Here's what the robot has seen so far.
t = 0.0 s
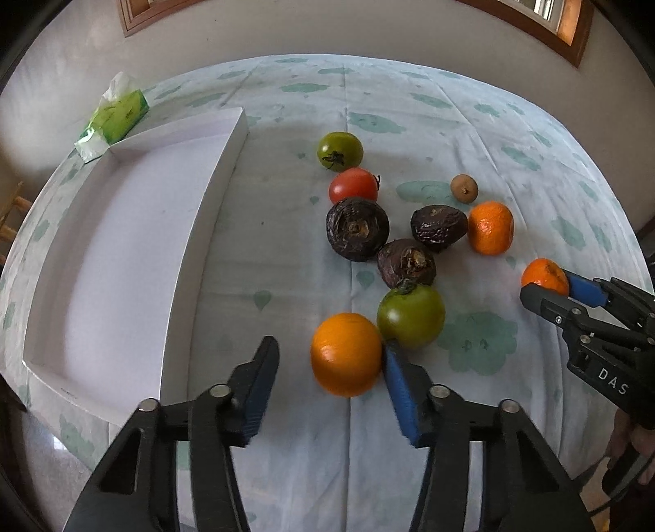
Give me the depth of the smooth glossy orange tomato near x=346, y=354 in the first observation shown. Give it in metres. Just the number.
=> 0.107
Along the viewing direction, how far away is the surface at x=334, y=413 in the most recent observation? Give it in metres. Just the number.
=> 0.120
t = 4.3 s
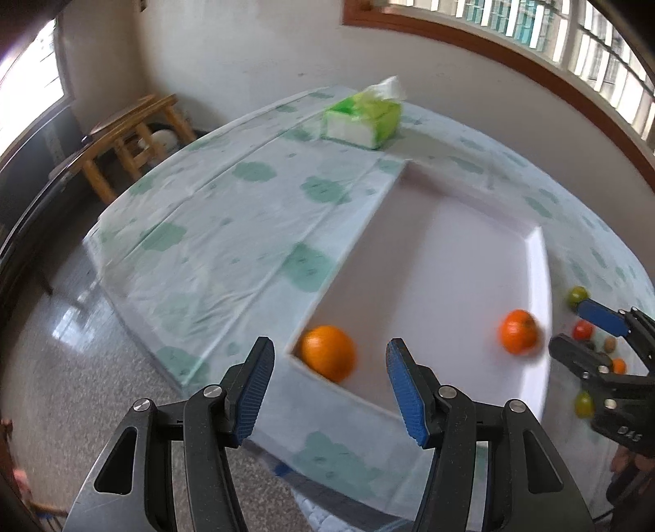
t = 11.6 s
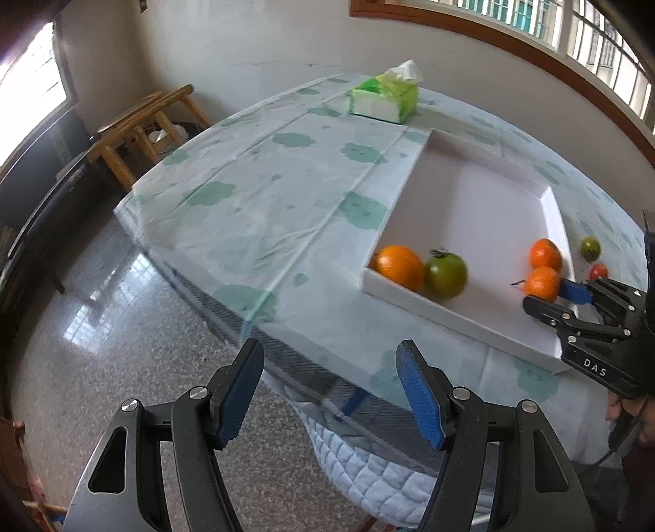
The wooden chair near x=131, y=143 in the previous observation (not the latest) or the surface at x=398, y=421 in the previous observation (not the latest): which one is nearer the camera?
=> surface at x=398, y=421 in the previous observation (not the latest)
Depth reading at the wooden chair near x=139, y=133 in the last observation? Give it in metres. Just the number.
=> 0.475
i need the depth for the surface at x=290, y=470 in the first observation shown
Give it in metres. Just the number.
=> 0.105
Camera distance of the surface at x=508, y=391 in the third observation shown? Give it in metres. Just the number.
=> 0.148
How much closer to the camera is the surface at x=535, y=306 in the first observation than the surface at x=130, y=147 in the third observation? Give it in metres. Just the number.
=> 1.150
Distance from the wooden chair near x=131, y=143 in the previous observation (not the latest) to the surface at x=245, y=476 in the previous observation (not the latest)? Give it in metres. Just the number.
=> 2.137
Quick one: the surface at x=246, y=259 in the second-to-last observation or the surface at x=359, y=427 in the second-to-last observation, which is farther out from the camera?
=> surface at x=246, y=259 in the second-to-last observation
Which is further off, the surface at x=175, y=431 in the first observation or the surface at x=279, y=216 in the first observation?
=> surface at x=279, y=216 in the first observation
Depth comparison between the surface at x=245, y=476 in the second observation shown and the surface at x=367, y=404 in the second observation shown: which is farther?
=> surface at x=245, y=476 in the second observation shown
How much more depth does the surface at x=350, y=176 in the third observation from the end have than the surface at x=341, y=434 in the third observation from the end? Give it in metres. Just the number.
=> 0.043
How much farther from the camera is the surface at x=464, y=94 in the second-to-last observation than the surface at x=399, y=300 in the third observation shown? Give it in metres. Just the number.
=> 0.373
